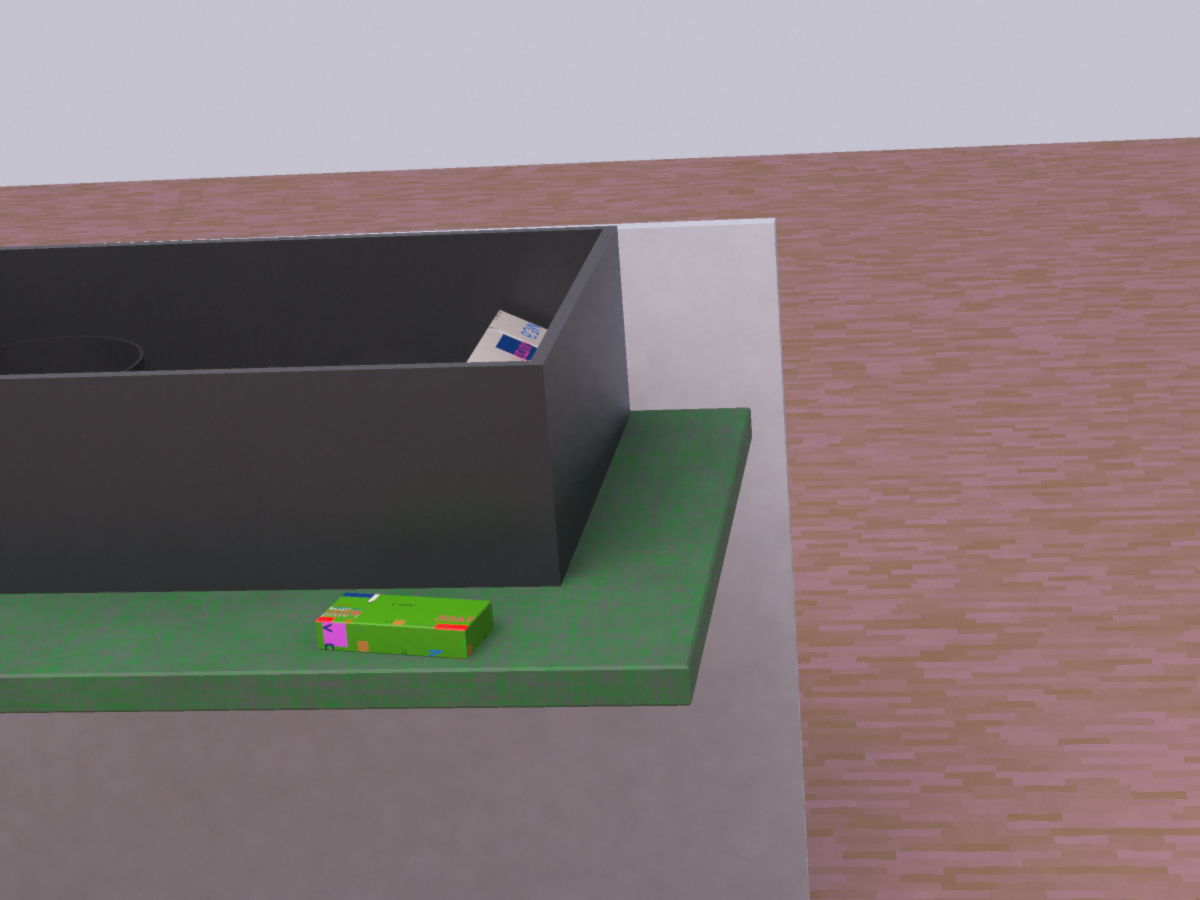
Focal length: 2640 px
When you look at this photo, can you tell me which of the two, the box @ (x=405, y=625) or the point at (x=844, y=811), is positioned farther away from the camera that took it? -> The point at (x=844, y=811).
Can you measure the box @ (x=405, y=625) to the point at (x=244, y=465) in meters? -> Roughly 0.20 m.
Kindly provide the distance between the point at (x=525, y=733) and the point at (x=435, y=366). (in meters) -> Roughly 0.88 m.
